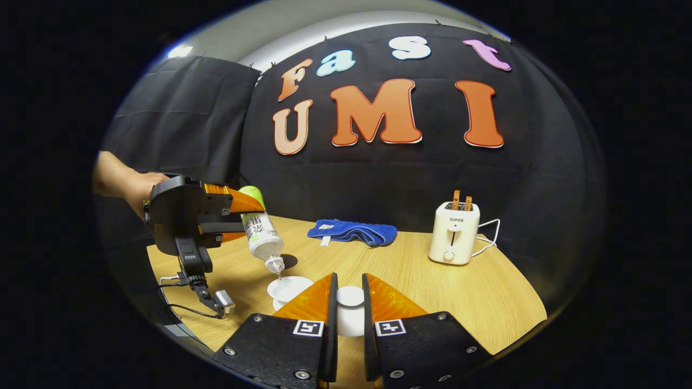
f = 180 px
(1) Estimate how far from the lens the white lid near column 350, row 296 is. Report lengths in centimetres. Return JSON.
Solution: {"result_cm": 11.1}
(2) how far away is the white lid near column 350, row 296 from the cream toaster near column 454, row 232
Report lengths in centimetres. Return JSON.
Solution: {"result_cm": 33.3}
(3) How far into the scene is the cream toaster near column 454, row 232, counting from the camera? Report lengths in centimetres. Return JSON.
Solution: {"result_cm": 33.7}
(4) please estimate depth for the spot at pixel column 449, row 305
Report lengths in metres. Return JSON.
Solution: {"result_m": 0.209}
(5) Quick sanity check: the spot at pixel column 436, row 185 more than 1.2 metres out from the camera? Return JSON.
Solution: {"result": false}
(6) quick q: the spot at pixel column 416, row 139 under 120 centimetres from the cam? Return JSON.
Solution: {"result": true}
